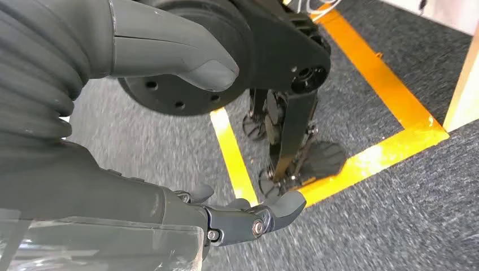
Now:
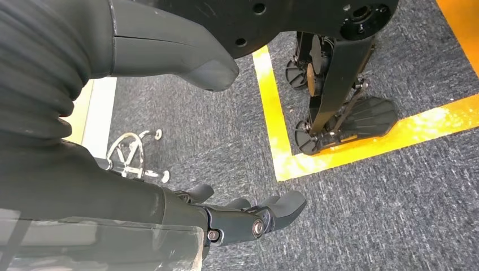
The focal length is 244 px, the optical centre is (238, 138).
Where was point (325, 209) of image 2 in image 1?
[298, 254]
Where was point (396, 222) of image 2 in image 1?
[365, 255]
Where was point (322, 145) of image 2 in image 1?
[286, 190]
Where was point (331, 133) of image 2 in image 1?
[292, 178]
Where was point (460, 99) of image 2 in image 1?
[389, 137]
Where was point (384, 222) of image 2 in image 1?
[355, 257]
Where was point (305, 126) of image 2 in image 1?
[268, 174]
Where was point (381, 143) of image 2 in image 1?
[337, 182]
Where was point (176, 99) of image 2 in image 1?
[134, 161]
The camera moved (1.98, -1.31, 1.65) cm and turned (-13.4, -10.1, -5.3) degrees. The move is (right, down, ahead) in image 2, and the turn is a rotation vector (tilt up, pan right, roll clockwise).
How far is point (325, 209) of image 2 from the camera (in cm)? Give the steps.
In image 1: (298, 254)
Lens distortion: small
Corrected for the turn = (298, 254) rotated by (13.4, 10.1, 5.3) degrees = (331, 201)
Disparity in y = 201 - 209 = -8 px, too small to triangulate
Estimated depth ≈ 57.9 cm
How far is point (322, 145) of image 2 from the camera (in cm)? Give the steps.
In image 1: (286, 190)
Lens distortion: small
Corrected for the turn = (286, 190) rotated by (13.4, 10.1, 5.3) degrees = (328, 140)
Disparity in x = 328 - 322 = 6 px, too small to triangulate
Estimated depth ≈ 58.9 cm
